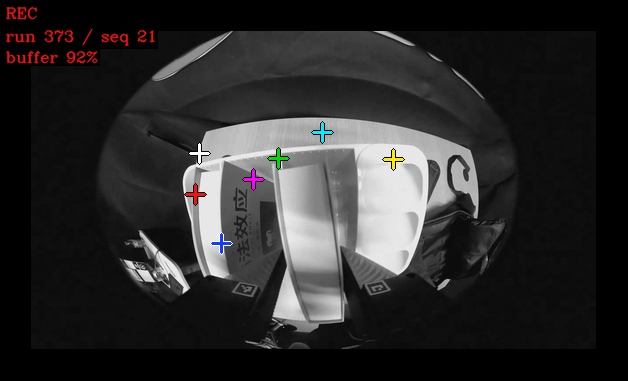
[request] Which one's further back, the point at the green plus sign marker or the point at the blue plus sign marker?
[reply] the point at the green plus sign marker
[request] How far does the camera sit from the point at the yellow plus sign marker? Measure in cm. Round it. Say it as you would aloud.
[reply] thirteen centimetres
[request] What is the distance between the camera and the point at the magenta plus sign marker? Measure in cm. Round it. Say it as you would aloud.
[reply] thirteen centimetres
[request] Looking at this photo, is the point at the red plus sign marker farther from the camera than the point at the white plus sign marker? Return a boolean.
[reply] false
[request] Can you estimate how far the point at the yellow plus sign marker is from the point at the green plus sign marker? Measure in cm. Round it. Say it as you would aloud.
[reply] thirteen centimetres
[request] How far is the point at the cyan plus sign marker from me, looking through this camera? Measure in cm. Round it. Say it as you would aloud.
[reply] thirty-two centimetres
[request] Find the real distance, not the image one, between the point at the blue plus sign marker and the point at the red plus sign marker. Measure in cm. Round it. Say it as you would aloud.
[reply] five centimetres
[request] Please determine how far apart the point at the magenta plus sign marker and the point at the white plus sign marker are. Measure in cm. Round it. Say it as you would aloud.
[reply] thirty-nine centimetres
